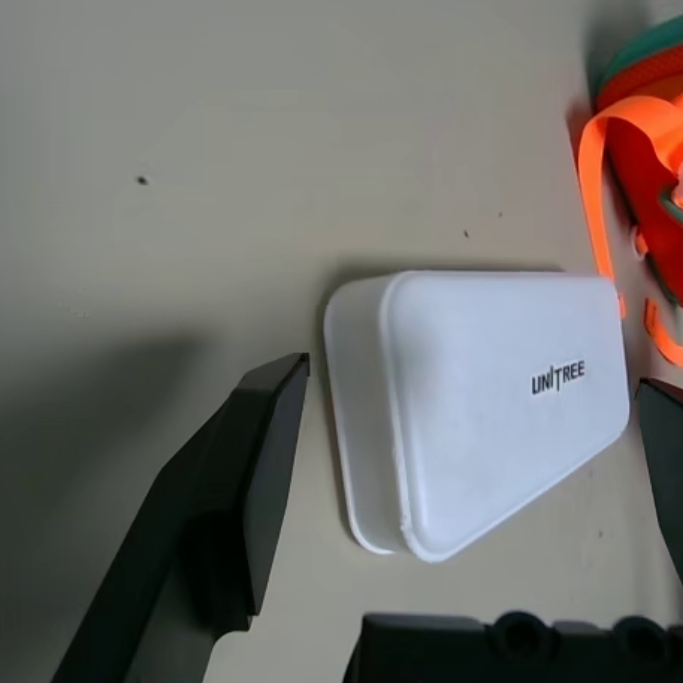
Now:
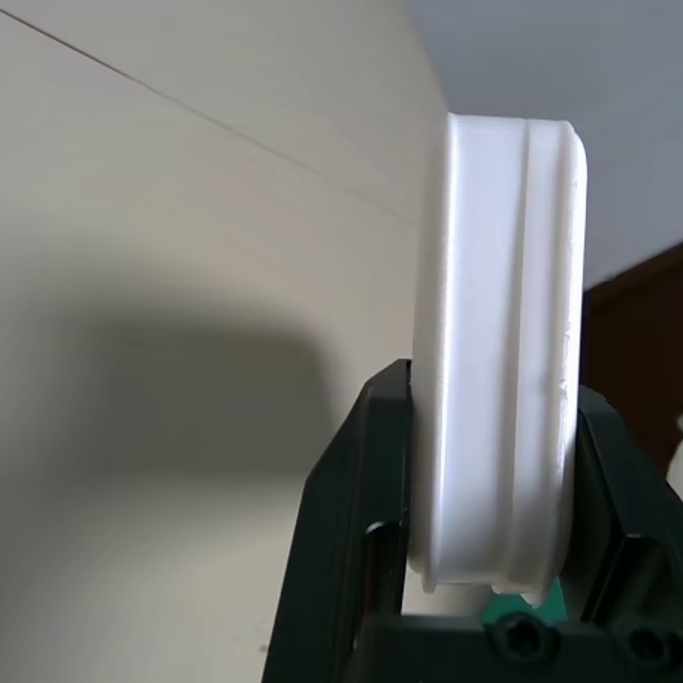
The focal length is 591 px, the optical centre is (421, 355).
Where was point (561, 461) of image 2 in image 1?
moved
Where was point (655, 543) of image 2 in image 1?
on the gripper
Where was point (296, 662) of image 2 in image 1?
on the gripper
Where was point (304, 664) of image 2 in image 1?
on the gripper
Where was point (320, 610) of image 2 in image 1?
on the gripper
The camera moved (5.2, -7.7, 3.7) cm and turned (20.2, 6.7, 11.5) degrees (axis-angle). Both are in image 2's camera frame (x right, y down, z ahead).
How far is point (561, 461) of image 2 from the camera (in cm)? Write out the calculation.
Match in image 1: it moved, so can't triangulate
Depth ≈ 10.1 cm
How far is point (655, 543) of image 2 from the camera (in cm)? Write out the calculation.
Match in image 1: it moves with the camera, so can't triangulate
Depth ≈ 8.1 cm
